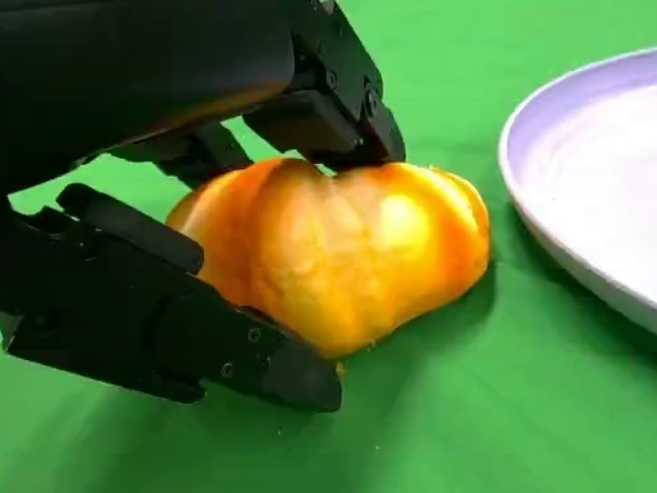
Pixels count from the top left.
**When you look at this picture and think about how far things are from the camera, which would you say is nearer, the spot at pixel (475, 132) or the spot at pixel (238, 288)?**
The spot at pixel (238, 288)

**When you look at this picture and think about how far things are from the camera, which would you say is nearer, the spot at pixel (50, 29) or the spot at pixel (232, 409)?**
The spot at pixel (50, 29)

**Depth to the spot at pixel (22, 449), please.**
5.6 inches

